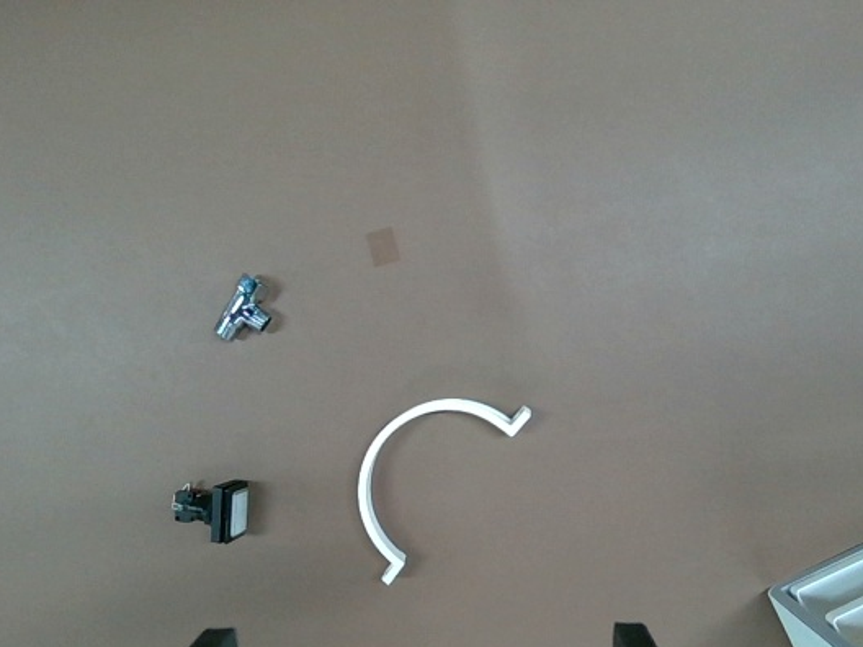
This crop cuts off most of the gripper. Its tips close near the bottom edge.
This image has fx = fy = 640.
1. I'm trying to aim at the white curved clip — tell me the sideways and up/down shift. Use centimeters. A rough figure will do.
right by 4 / up by 1
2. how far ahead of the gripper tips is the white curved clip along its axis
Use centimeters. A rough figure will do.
39
